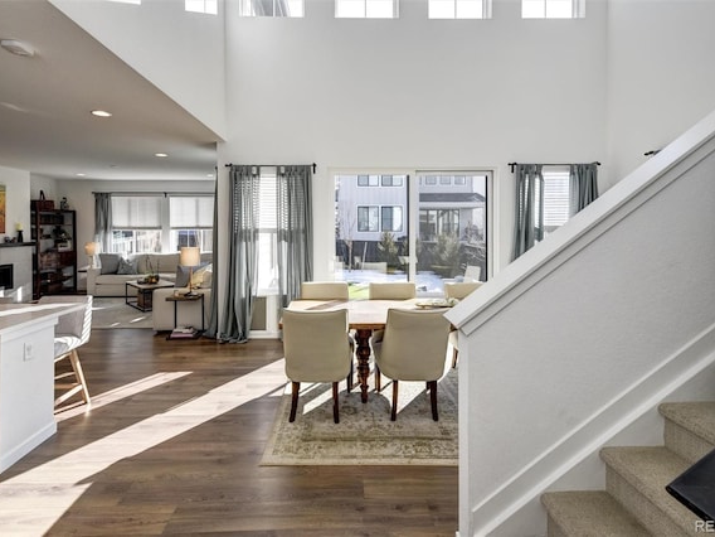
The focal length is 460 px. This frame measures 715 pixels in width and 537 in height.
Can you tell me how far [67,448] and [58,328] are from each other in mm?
1165

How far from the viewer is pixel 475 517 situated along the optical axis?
1729mm

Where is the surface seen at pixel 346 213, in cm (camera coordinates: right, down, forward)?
(-13, -68, 575)

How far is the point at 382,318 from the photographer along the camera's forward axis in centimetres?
348

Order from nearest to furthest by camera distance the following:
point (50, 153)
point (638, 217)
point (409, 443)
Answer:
point (638, 217) → point (409, 443) → point (50, 153)

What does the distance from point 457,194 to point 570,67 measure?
79.0 inches

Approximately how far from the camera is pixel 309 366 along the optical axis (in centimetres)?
320

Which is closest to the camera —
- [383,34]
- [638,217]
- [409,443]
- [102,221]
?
[638,217]

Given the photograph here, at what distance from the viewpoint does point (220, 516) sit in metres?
2.15

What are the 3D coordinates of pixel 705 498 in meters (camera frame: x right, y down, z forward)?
(0.67, 0.44, 0.86)

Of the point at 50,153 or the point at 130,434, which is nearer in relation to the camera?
the point at 130,434

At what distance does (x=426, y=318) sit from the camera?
10.3 ft

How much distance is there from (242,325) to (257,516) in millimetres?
3647

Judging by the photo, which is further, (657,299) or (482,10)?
(482,10)

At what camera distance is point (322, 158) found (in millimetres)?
5565

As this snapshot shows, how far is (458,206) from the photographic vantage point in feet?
18.8

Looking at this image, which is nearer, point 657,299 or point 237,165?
point 657,299

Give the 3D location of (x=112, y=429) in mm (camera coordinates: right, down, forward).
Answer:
(-1636, 1074, 3138)

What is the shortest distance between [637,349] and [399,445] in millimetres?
1603

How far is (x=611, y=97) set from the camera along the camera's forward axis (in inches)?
211

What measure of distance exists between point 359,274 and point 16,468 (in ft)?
12.6

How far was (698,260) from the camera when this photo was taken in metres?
1.66

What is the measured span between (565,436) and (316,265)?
419 cm
